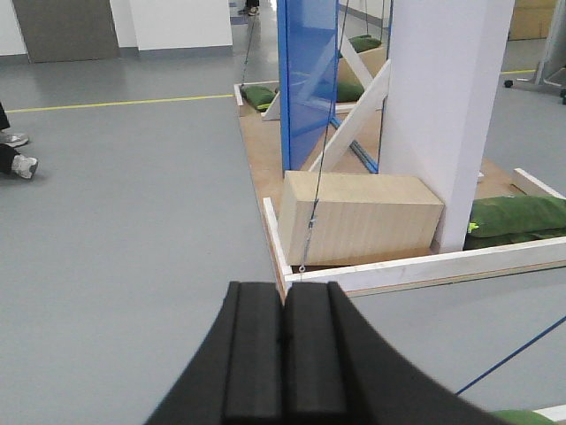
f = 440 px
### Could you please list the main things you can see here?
There is a pale wooden box, a blue panel, a white pillar, some green bags, white-edged wooden framing, thin cords, a grey floor and a dark gripper.

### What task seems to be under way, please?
Unclear; perhaps approaching the wooden structure

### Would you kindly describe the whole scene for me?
A dark gripper points out over a smooth grey floor in an indoor space. Ahead of it is a wooden structure with an upright blue panel, a white pillar and a pale box resting on its base, with green bags lying nearby. Someone's shoes are just visible at the left edge, and a yellow line crosses the floor farther back.

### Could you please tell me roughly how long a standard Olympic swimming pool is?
About 50 metres

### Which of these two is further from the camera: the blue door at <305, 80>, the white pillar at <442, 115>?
the blue door

